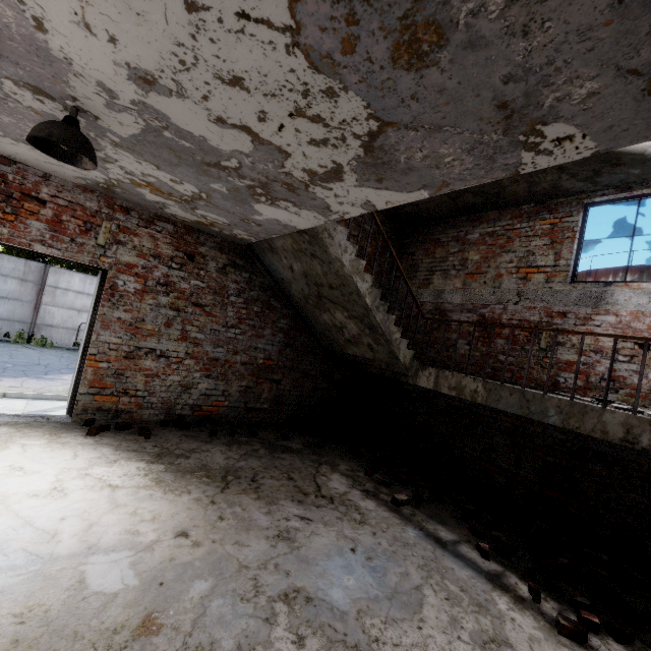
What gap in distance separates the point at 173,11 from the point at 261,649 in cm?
342

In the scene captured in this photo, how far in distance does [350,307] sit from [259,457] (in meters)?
2.59

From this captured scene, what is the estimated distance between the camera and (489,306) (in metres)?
6.18

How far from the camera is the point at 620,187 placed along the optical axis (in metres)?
4.97

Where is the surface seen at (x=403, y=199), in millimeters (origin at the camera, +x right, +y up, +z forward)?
(675, 1089, 2822)

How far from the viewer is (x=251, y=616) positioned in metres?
2.13

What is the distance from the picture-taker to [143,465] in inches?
149

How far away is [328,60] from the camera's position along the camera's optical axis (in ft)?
5.19

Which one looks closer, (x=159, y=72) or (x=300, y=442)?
(x=159, y=72)

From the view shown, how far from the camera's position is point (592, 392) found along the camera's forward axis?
15.6 feet

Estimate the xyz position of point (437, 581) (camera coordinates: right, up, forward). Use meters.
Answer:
(1.00, -2.27, 2.88)

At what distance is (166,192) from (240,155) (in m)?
1.79

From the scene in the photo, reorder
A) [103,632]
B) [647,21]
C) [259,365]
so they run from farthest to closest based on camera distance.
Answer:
[259,365] > [103,632] > [647,21]

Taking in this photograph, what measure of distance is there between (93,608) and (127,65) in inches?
128

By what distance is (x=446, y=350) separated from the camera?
6.71 meters

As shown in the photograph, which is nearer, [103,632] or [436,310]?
[103,632]

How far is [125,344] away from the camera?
486cm

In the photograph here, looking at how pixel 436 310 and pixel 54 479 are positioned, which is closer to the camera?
pixel 54 479

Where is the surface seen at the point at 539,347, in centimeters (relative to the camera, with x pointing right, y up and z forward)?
(355, -36, 540)

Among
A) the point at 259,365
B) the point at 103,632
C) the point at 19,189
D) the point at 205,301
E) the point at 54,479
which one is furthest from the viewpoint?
the point at 259,365

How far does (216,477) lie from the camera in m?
3.87

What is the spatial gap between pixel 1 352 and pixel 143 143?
47.6 feet

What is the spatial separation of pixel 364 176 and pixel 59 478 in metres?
4.00
